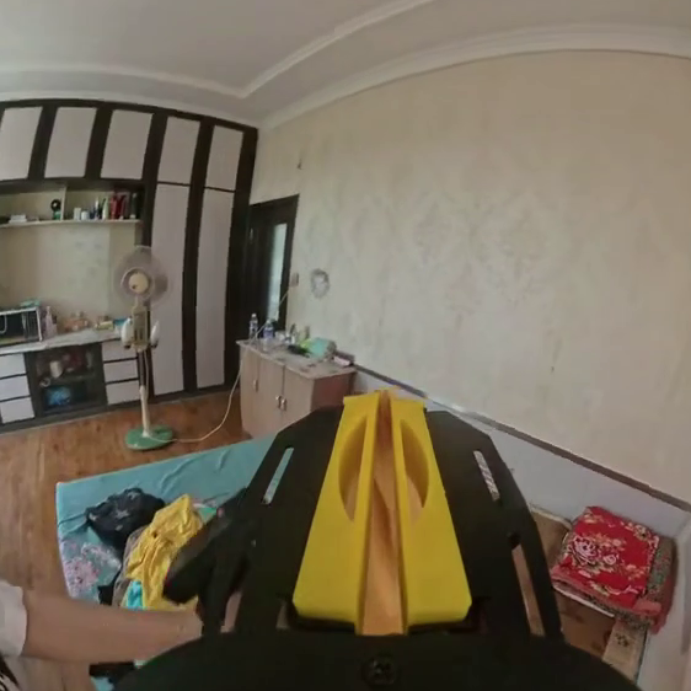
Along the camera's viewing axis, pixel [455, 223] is 209.6 centimetres out.
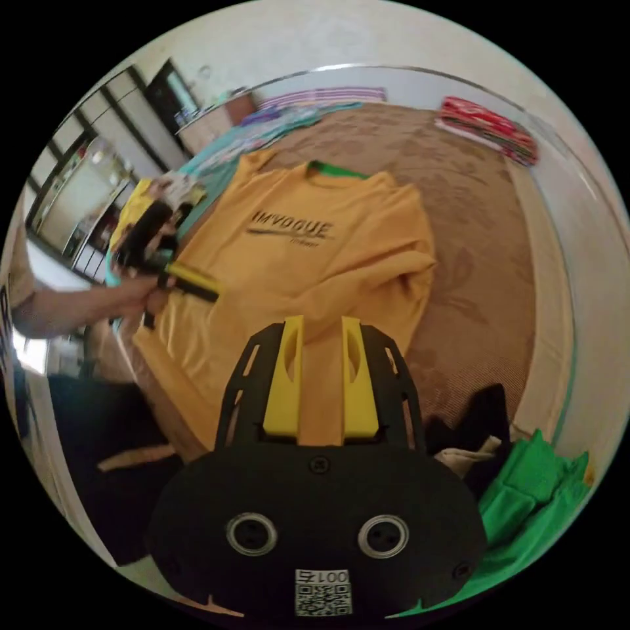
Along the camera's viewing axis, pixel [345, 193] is 38.0 centimetres out.
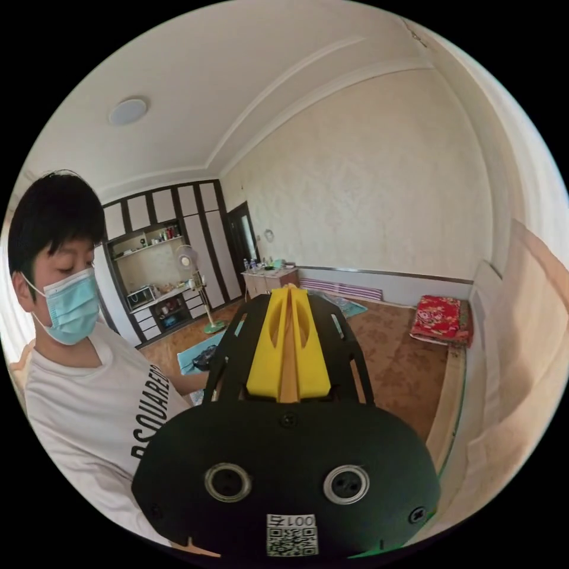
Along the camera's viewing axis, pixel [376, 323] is 153.1 centimetres out.
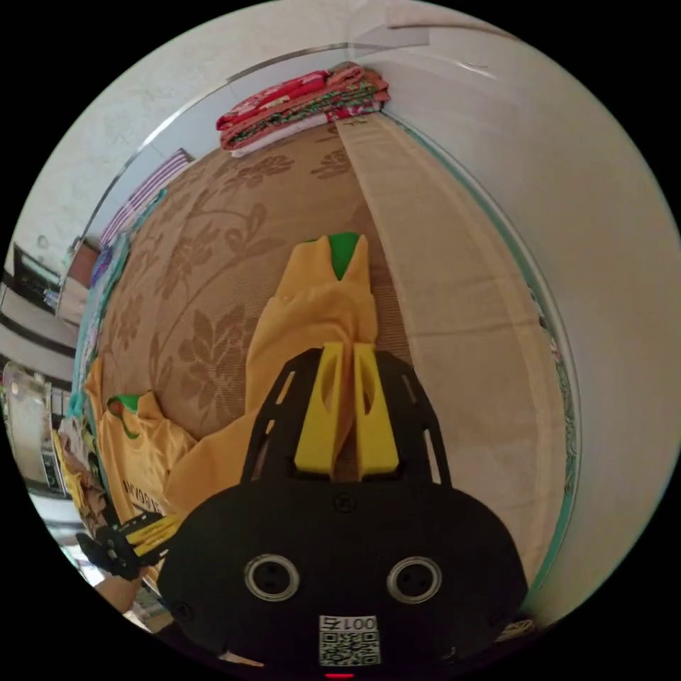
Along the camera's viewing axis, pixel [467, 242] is 19.9 centimetres out.
